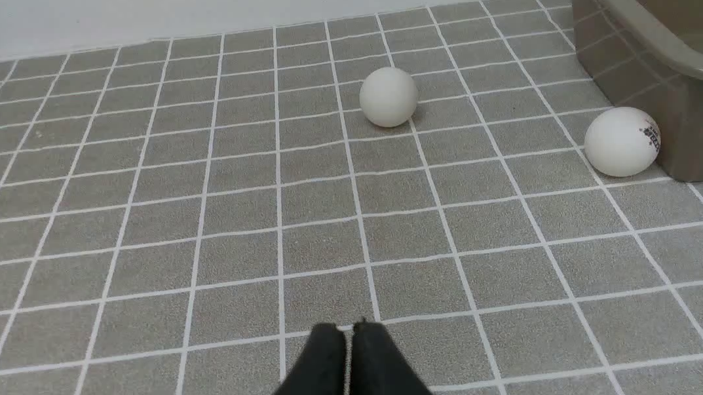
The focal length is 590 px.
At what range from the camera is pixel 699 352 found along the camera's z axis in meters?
0.264

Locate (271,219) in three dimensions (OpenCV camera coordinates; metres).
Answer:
(-0.046, 0.013, 0.341)

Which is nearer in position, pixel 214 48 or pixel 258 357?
pixel 258 357

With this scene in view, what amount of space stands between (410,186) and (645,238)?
0.129 meters

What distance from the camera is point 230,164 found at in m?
0.383

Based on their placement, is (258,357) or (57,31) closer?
(258,357)

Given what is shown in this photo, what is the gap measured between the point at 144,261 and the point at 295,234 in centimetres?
8.3

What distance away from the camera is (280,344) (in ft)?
0.905

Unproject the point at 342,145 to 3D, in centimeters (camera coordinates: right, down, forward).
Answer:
(-0.6, -3.5, 39.4)

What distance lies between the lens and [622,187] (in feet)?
1.148

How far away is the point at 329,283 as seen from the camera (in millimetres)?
302

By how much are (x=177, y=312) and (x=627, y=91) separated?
29.4cm

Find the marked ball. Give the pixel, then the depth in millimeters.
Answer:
(623, 140), 336 millimeters

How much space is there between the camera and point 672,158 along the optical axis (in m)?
0.338

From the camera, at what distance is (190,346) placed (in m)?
0.276

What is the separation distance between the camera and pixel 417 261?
31.2cm

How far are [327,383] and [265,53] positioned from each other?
1.441ft

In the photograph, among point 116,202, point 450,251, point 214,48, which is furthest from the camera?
point 214,48

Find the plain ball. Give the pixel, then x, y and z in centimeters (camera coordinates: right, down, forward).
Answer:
[388,97], at (2.5, -6.6, 39.5)
